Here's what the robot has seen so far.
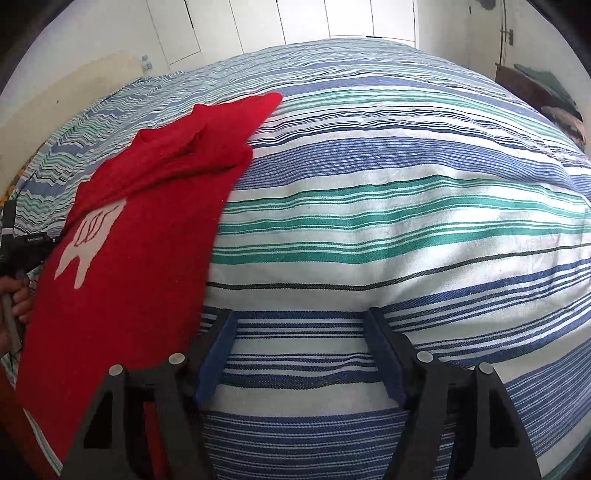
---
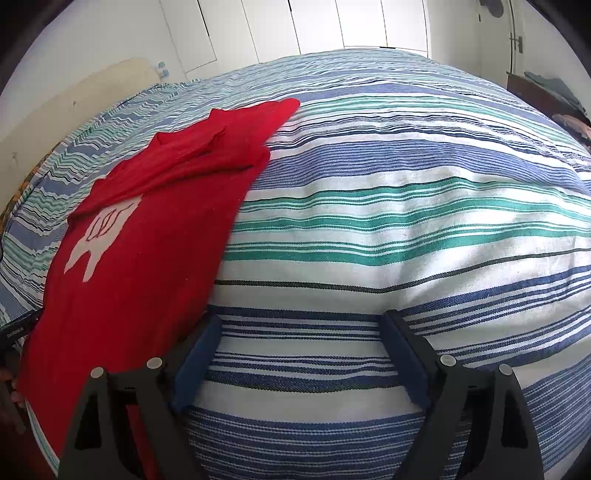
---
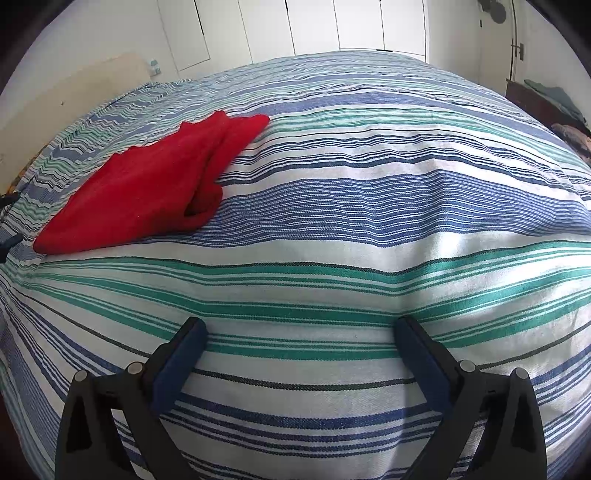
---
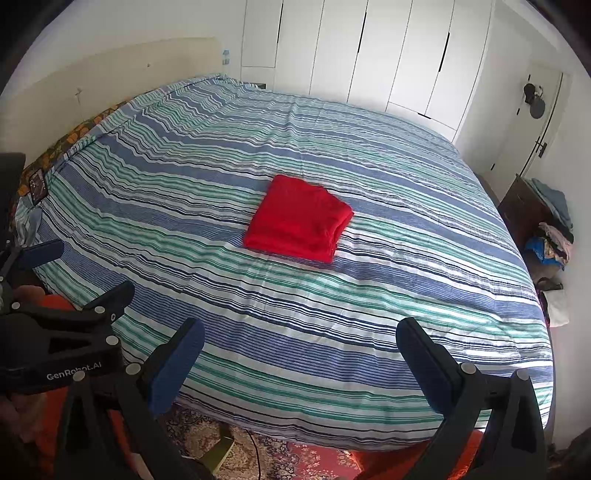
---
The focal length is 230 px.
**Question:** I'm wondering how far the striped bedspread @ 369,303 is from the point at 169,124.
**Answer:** 39.8 in.

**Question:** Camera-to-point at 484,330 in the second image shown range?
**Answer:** 2.7 in.

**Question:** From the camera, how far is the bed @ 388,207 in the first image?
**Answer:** 4.7 in.

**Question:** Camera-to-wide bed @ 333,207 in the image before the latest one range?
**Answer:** 4.8 in.

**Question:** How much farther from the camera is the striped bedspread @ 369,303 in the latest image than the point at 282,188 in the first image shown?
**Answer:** 9.5 in.

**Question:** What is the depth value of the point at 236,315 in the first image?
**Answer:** 4.0 in.

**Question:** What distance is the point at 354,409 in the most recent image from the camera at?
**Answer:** 10.0 in.

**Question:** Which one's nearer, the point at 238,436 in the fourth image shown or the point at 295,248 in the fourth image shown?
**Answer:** The point at 295,248 in the fourth image shown.

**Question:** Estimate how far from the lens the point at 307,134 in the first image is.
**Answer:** 7.3 in.

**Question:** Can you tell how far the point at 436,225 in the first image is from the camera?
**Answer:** 4.2 in.

